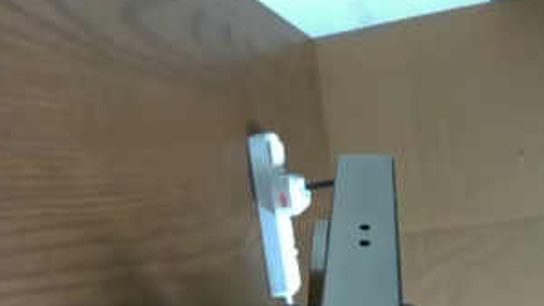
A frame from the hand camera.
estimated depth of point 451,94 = 1.09 m
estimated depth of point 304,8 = 0.98 m
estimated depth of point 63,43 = 0.45 m
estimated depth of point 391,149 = 1.13 m
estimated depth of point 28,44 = 0.41 m
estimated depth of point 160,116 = 0.57 m
